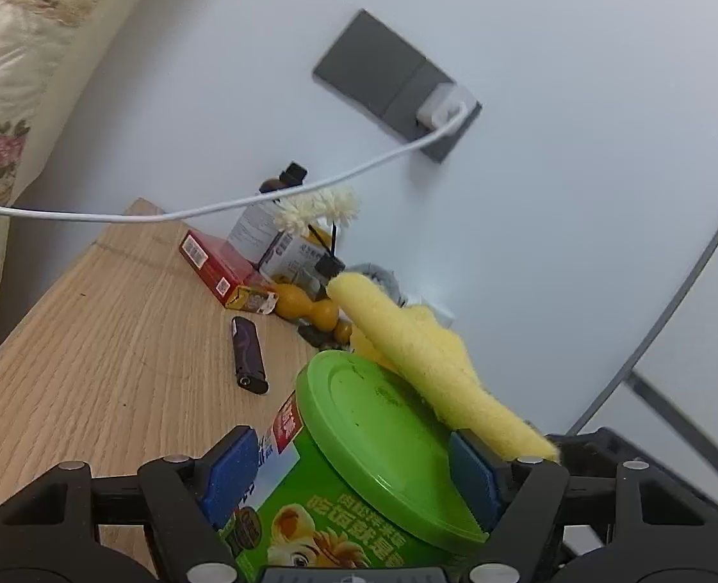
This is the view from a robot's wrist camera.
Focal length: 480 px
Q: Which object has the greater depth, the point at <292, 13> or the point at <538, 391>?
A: the point at <538, 391>
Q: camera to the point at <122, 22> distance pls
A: 34.3 cm
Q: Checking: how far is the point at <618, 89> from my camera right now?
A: 49.2 cm
